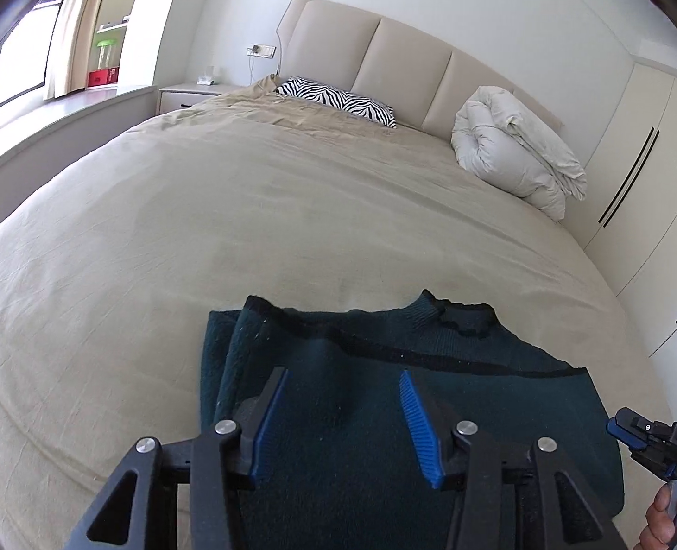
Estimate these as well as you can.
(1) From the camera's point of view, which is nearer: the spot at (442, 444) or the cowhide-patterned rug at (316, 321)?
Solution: no cowhide-patterned rug in view
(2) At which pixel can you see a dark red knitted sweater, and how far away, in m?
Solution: no dark red knitted sweater in view
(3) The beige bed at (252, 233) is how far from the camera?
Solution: 0.300 metres
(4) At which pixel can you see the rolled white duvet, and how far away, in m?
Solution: (516, 154), 0.975 metres
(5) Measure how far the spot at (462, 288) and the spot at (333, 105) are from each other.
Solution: 1.234 metres
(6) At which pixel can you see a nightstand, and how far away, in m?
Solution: (192, 94), 1.253 metres
